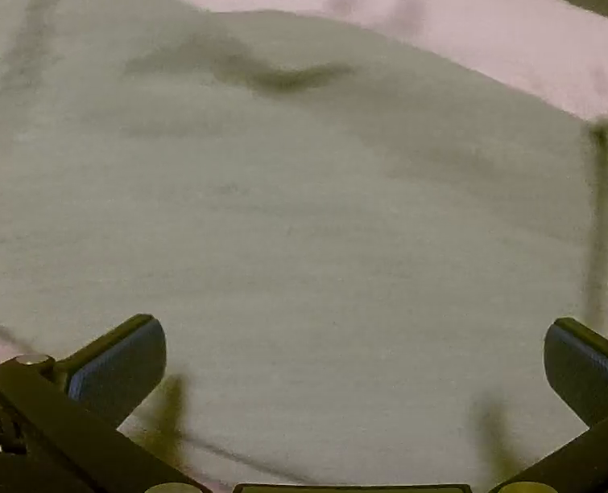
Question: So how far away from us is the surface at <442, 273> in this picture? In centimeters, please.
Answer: About 24.5 centimeters

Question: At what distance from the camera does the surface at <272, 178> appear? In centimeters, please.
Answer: About 26.1 centimeters

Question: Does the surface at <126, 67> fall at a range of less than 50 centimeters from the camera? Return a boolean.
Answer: True

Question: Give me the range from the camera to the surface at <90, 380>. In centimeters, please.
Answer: About 10.6 centimeters

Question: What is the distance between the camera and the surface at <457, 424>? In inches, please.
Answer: About 8.1 inches

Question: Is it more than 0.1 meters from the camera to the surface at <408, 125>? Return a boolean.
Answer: True

